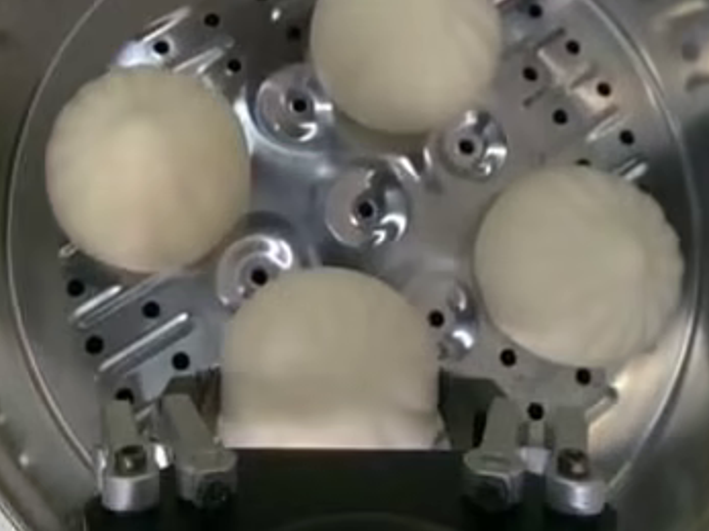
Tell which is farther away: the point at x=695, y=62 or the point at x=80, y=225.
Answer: point at x=695, y=62
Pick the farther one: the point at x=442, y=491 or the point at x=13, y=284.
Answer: point at x=13, y=284
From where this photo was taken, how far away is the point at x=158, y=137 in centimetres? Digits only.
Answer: 21.5
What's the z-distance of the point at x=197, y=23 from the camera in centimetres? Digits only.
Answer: 27.5
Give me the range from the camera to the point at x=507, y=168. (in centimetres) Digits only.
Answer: 28.5
